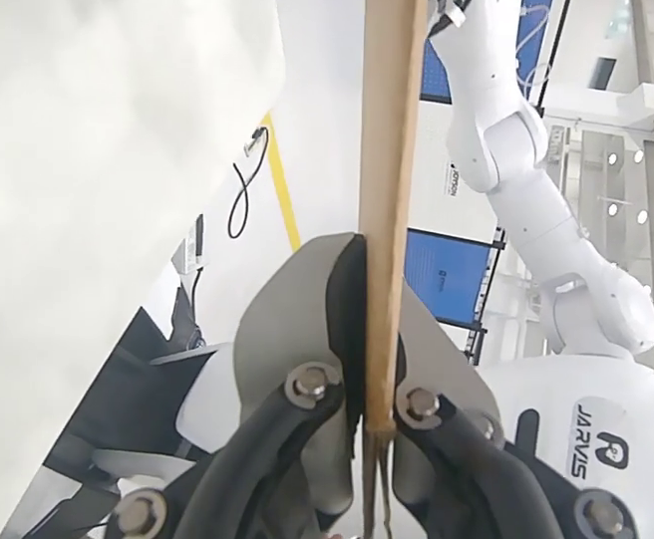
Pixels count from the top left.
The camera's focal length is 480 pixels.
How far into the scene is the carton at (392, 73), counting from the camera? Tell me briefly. It's about 8.4 centimetres away.
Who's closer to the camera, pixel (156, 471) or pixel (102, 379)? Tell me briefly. The nearer one is pixel (156, 471).
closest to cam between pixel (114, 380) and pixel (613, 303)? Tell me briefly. Pixel (613, 303), it seems.
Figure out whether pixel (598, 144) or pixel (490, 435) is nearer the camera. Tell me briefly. Pixel (490, 435) is nearer the lens.
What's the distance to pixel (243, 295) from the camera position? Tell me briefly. It's roughly 215.5 centimetres from the lens.
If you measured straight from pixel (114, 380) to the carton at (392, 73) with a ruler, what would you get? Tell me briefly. Best guess: 99.5 centimetres.
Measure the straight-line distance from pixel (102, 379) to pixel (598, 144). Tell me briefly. approx 676.9 centimetres
